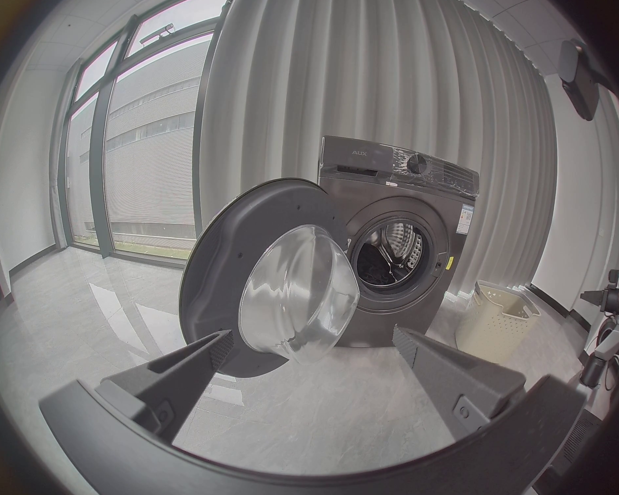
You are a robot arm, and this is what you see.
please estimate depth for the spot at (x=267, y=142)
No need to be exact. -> 776 millimetres.
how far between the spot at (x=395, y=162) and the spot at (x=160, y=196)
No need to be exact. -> 1626 millimetres.
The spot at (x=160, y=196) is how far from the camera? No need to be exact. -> 1092 millimetres.
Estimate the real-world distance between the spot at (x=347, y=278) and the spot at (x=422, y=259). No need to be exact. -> 407 millimetres.
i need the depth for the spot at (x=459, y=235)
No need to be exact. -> 505 millimetres.
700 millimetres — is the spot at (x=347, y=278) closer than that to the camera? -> Yes.
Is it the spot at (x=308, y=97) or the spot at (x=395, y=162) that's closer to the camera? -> The spot at (x=395, y=162).
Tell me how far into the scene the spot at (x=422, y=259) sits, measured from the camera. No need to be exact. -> 592 millimetres.
